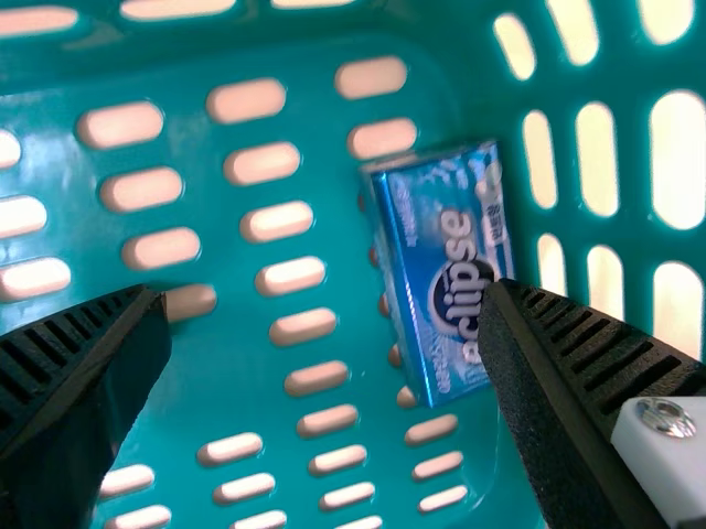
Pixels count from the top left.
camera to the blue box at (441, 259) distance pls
Approximately 12.6 cm.

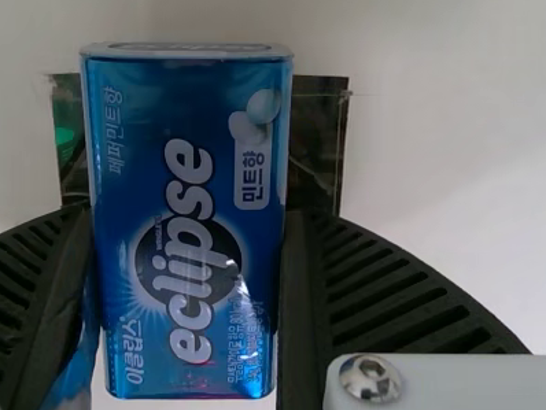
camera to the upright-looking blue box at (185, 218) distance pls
Approximately 10.5 cm.

